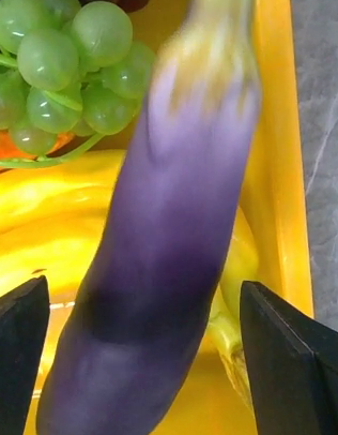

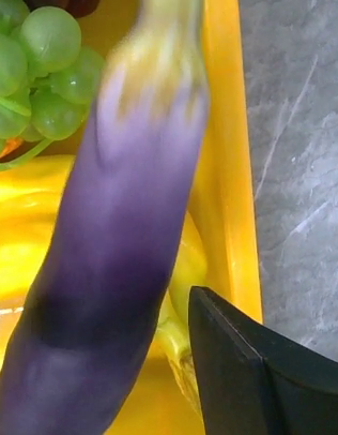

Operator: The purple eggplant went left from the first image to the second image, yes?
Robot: yes
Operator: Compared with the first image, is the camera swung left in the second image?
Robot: no
